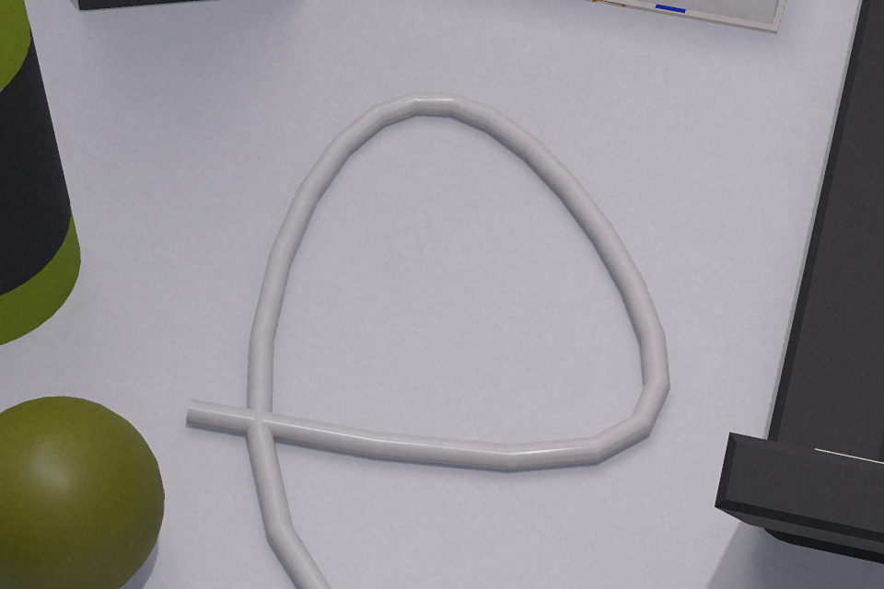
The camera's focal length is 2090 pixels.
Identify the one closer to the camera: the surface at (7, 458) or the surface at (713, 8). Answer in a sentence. Of the surface at (713, 8) and the surface at (7, 458), the one nearer the lens is the surface at (7, 458).
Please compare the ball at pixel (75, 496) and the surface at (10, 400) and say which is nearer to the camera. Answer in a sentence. Weighing the ball at pixel (75, 496) against the surface at (10, 400) for camera distance, the nearer is the ball at pixel (75, 496).
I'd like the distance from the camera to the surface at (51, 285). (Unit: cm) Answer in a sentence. The surface at (51, 285) lies at roughly 44.2 cm from the camera.
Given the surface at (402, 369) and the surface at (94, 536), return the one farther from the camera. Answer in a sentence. Between the surface at (94, 536) and the surface at (402, 369), the one that lies farther from the camera is the surface at (402, 369).
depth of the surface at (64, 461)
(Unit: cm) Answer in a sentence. The camera sees the surface at (64, 461) at a depth of 37.5 cm.
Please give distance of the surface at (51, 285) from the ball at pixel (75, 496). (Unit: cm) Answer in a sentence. From the surface at (51, 285) to the ball at pixel (75, 496) it is 8.0 cm.
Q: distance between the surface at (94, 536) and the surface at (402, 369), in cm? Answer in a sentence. Measured in 3D, the distance from the surface at (94, 536) to the surface at (402, 369) is 8.6 cm.
